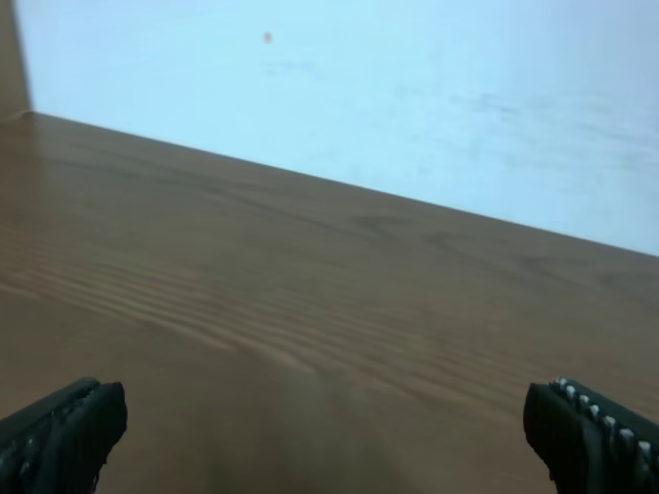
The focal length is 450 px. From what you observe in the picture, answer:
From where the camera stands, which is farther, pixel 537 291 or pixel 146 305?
pixel 537 291

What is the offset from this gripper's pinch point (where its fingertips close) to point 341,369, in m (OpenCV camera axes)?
(0.010, 0.058, 0.237)

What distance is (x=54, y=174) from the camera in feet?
1.670

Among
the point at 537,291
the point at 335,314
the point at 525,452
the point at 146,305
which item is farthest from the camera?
the point at 537,291

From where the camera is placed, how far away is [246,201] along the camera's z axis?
1.750ft

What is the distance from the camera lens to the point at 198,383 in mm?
299

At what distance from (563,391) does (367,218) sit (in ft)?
1.523

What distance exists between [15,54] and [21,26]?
3.7 cm

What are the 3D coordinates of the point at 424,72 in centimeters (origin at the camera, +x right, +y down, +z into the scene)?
(11.5, -21.2, 54.0)

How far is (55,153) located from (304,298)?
392mm

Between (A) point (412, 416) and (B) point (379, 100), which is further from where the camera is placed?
(B) point (379, 100)

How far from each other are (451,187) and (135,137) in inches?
17.73

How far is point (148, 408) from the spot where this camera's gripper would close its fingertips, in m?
0.224

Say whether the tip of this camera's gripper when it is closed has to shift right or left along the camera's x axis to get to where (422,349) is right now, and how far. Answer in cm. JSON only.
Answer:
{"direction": "right", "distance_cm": 7.7}

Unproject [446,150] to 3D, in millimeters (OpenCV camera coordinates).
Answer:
(152, -125, 578)

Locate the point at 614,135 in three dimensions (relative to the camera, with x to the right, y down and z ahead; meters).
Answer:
(0.344, -0.135, 0.535)

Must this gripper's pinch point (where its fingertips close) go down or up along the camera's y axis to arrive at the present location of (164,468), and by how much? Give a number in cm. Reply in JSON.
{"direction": "down", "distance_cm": 9.0}

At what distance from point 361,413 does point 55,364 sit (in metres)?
0.206

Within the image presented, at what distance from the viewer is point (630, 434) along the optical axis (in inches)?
2.82

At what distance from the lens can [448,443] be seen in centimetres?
29.3

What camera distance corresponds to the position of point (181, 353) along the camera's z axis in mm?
319

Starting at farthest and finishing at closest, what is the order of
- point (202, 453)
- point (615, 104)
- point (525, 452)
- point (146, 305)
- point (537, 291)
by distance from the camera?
point (615, 104) → point (537, 291) → point (146, 305) → point (525, 452) → point (202, 453)

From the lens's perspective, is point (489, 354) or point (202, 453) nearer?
point (202, 453)

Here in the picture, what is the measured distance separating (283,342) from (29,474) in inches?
11.04

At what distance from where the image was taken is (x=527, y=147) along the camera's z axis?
22.02 inches

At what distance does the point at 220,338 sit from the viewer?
0.338m

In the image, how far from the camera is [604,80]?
51.1 centimetres
